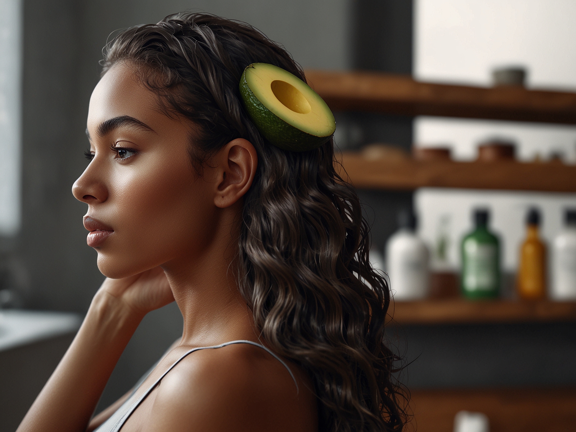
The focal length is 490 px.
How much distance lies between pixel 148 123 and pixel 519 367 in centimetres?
173

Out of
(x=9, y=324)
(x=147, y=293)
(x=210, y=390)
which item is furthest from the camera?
(x=9, y=324)

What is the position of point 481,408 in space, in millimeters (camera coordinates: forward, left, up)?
(1621, -642, -638)

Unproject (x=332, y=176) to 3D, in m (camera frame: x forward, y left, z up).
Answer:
(0.62, -0.06, 0.05)

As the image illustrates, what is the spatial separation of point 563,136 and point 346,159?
90cm

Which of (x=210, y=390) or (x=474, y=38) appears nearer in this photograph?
(x=210, y=390)

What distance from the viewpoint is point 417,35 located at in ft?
5.61

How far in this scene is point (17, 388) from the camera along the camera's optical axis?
1.05m

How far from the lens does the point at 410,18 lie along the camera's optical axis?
1.70 meters

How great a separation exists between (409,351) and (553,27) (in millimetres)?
1253

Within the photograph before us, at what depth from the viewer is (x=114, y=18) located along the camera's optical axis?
166 cm

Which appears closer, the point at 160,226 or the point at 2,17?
the point at 160,226

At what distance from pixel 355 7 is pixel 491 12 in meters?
0.48

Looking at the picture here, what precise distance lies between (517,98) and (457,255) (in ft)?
1.78

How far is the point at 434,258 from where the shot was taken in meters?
1.62

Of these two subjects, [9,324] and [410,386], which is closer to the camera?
[9,324]

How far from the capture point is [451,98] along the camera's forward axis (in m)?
1.50

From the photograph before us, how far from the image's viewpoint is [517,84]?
157 centimetres

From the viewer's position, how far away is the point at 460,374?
1.74 m

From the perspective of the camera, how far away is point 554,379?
5.95 feet

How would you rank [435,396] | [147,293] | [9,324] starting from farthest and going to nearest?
1. [435,396]
2. [9,324]
3. [147,293]

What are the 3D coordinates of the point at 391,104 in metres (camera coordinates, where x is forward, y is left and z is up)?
(1.55, -0.33, 0.35)

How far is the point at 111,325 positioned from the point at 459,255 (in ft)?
3.93
